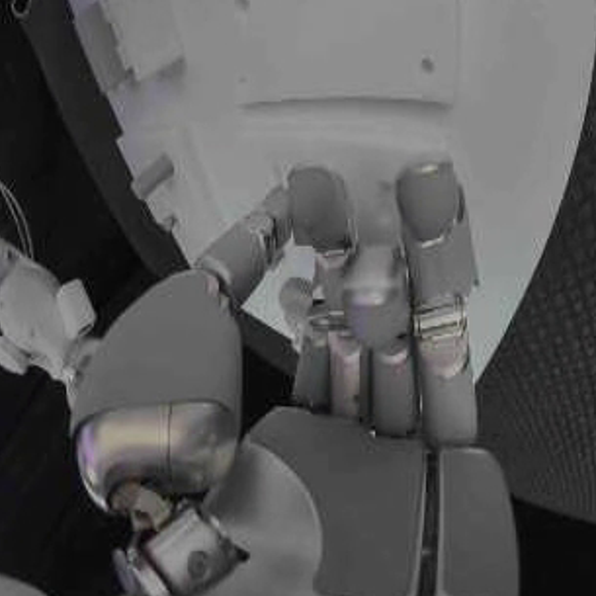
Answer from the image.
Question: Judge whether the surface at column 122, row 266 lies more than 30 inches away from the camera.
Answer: yes

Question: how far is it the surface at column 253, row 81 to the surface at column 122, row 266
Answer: 61 inches

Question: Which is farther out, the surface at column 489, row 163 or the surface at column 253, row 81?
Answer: the surface at column 253, row 81

